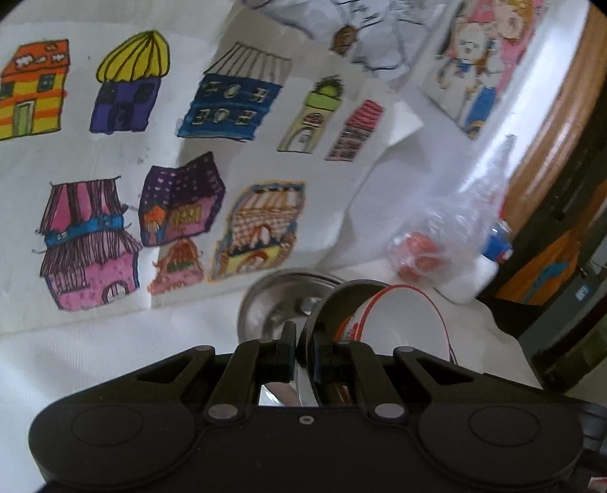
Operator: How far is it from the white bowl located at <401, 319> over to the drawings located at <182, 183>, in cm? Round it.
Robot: ~16 centimeters
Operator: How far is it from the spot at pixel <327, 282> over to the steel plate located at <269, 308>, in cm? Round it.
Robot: ~8 centimeters
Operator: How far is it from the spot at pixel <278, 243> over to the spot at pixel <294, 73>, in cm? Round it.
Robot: ~15 centimeters
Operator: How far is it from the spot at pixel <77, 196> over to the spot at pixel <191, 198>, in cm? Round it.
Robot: ~8 centimeters
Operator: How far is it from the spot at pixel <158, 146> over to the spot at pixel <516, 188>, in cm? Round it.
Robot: ~55 centimeters
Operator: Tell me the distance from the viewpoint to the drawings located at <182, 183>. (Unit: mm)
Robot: Its depth is about 158 millimeters.
